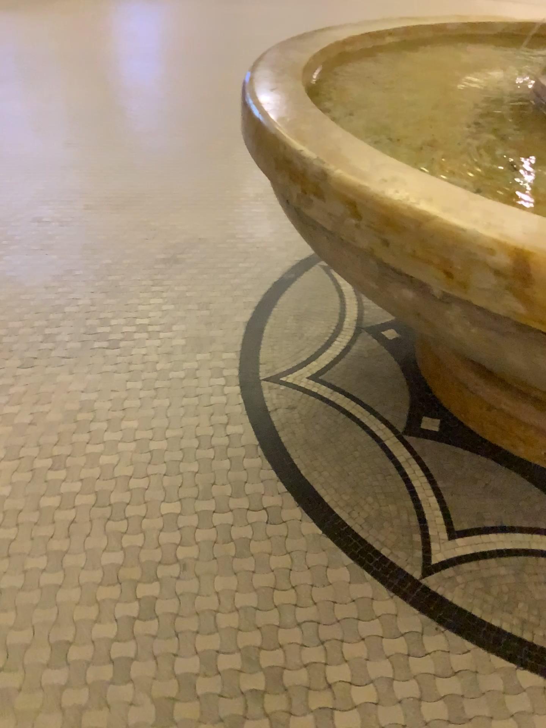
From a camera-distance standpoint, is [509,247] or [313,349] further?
[313,349]

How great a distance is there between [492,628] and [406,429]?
55 cm

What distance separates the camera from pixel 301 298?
2.09 meters

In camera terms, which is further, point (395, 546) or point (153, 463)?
point (153, 463)

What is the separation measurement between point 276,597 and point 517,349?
71 cm

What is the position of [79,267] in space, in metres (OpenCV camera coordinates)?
(-0.71, -0.33, 2.21)

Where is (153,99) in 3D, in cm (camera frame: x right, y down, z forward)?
(-75, -163, 382)

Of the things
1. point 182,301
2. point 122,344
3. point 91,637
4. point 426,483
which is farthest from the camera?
point 182,301

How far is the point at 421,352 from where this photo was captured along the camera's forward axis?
181 centimetres

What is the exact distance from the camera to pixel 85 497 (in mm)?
1398

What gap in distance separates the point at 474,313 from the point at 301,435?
0.79 meters

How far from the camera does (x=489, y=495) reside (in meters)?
1.45

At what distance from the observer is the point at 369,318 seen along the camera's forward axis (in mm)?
2020

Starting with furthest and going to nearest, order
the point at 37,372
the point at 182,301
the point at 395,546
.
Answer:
the point at 182,301 → the point at 37,372 → the point at 395,546

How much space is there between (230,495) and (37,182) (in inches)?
80.1

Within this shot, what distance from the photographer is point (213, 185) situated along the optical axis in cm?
284

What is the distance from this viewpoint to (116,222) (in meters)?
2.51

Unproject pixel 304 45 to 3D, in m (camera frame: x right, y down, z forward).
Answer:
(0.09, -0.82, 1.59)

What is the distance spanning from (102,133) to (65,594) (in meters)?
2.78

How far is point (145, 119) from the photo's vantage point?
139 inches

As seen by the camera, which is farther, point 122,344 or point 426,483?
point 122,344

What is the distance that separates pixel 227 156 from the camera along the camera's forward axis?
3131 millimetres

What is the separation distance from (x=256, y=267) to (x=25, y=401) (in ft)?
3.21
